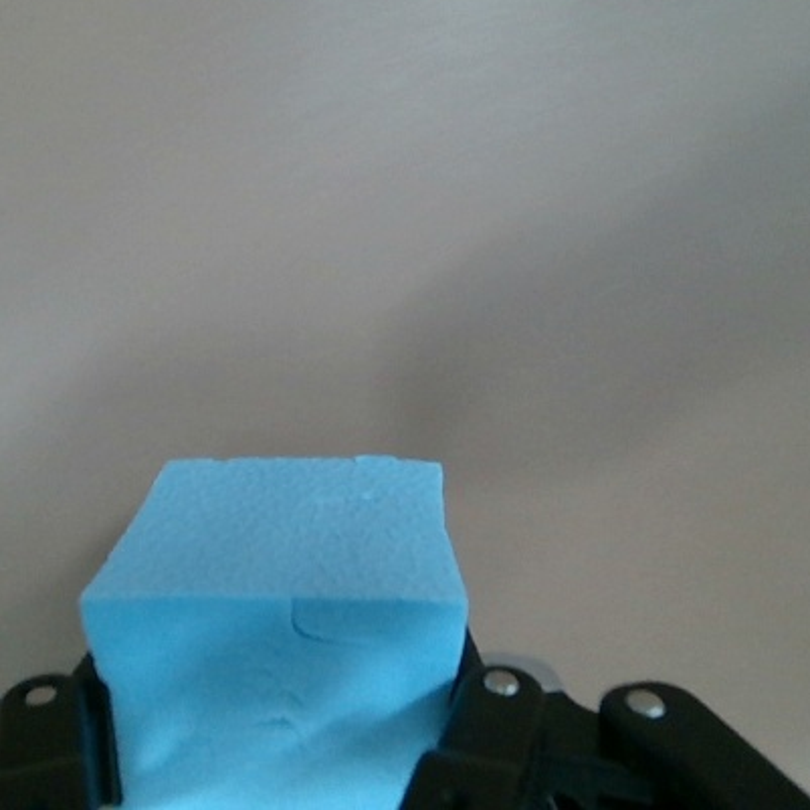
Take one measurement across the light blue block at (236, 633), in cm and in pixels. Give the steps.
Actual size ≈ 5.6 cm
Endpoints: (87, 633), (463, 633)
Apparent size = 463 - 87 = 376 px
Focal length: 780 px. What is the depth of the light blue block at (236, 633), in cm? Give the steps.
Distance = focal length × actual size / apparent size = 780 × 5.6 / 376 = 11.6 cm
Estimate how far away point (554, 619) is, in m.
0.268
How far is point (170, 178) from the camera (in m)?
0.248
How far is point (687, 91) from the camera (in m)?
0.247
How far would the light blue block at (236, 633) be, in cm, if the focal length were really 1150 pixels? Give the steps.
Distance = focal length × actual size / apparent size = 1150 × 5.6 / 376 = 17.1 cm
